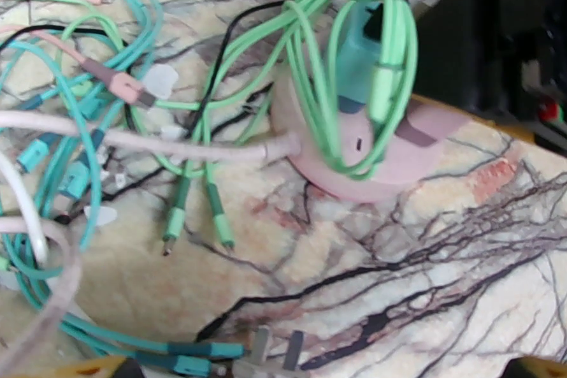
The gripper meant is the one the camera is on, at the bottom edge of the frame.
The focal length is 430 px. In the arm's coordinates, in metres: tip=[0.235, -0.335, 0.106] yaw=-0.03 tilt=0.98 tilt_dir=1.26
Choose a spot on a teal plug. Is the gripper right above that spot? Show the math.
Teal plug: pixel (355, 53)
Where the gripper would land: (229, 371)
Gap right in the picture ≈ 0.031 m
Gap up in the picture ≈ 0.125 m
Picture right, in the arm's axes = (cos(yaw), sin(yaw)) = (cos(-0.03), sin(-0.03)) = (1.000, -0.030)
Picture up, in the arm's axes = (-sin(yaw), cos(yaw)) = (0.030, 1.000)
Move = gap right × picture right + gap up × picture up = 0.031 × (1.000, -0.030) + 0.125 × (0.030, 1.000) = (0.035, 0.124) m
Goal = tip + move = (0.235, -0.335) + (0.035, 0.124) = (0.270, -0.211) m
Distance to move = √(0.035² + 0.124²) = 0.129 m
Lined up (within 0.02 m)? 0.129 ≥ 0.02, so no
